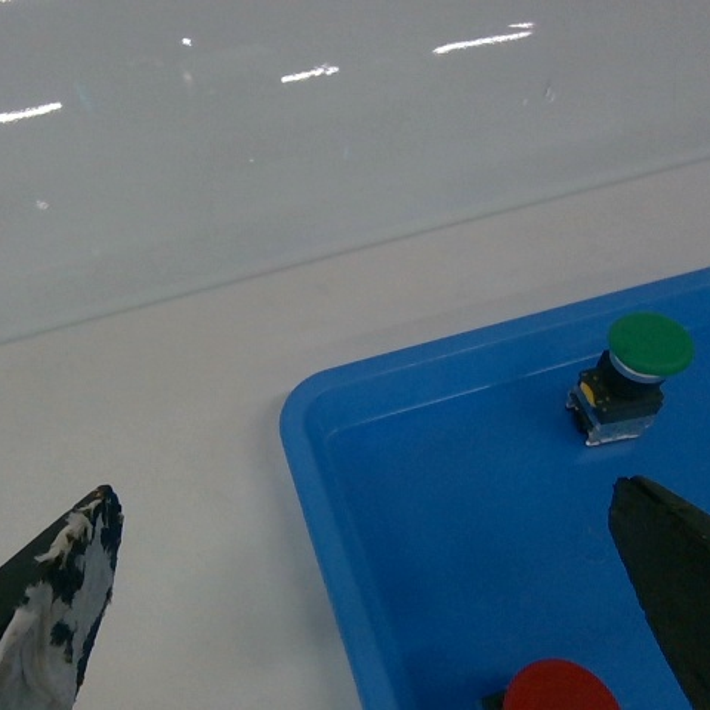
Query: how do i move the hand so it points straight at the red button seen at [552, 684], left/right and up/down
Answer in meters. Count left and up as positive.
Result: -0.072, -0.127
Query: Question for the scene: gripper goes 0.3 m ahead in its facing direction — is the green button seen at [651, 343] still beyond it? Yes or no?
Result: No
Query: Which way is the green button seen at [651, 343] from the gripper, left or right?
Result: right
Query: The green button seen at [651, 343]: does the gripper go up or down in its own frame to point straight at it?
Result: down
